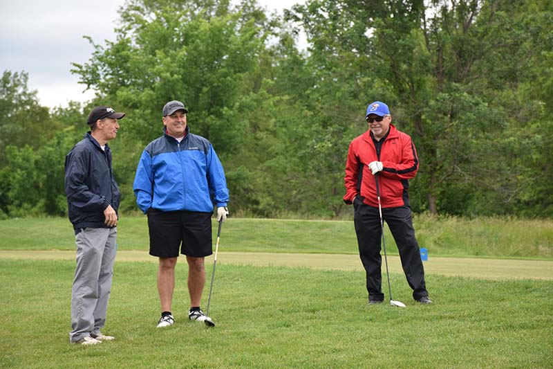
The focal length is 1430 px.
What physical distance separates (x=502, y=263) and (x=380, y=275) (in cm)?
966

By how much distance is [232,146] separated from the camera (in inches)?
2370

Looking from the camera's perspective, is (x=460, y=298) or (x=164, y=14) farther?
(x=164, y=14)

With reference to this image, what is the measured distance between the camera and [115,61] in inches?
2495

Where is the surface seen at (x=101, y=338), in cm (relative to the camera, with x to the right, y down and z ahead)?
(-150, 131, 1223)

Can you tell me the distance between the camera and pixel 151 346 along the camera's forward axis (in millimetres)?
11466

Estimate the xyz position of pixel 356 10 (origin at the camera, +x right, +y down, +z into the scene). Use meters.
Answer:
(3.11, -6.78, 55.70)

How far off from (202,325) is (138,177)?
152 cm

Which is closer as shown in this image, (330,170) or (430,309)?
(430,309)

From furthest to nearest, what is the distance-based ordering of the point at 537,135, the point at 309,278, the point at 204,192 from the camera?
the point at 537,135 > the point at 309,278 > the point at 204,192

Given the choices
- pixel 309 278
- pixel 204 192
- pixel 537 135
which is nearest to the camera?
pixel 204 192

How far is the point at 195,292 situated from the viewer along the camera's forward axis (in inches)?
545

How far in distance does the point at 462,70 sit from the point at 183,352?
46089 mm

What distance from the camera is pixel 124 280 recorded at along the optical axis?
69.5 ft

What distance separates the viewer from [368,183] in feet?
50.3

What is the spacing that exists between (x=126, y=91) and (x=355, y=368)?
48810 mm

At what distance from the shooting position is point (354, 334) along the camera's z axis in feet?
38.6

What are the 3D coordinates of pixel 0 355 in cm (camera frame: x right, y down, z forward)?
(-217, 134, 1123)

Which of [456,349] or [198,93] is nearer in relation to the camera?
[456,349]

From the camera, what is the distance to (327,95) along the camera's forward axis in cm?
7222

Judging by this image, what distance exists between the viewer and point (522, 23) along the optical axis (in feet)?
174

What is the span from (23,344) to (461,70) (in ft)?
148

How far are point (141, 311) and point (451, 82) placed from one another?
4157 cm
